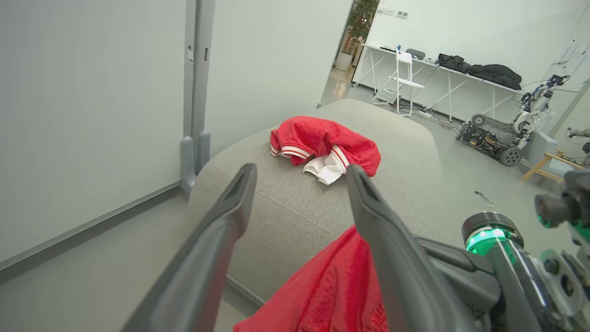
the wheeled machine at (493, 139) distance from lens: 2.24 m.
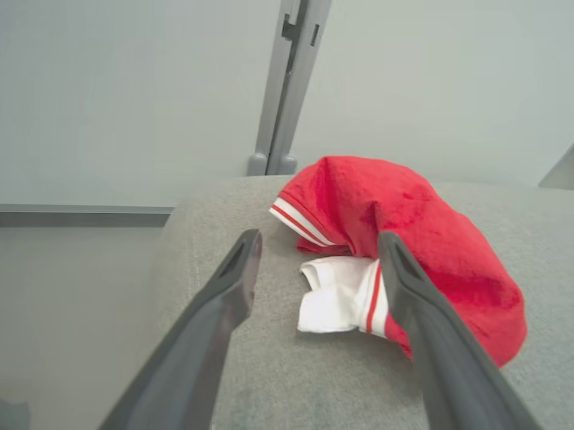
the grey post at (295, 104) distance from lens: 0.60 m.
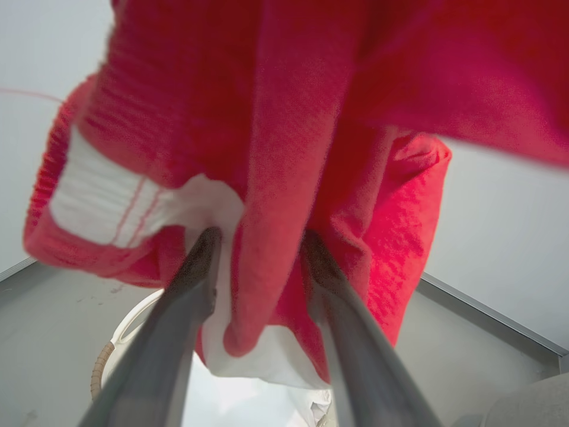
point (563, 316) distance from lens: 0.55 m.
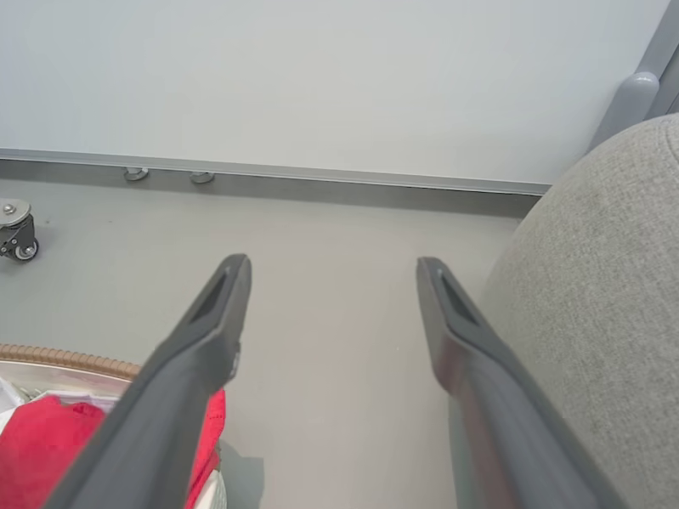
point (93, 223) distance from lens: 0.60 m.
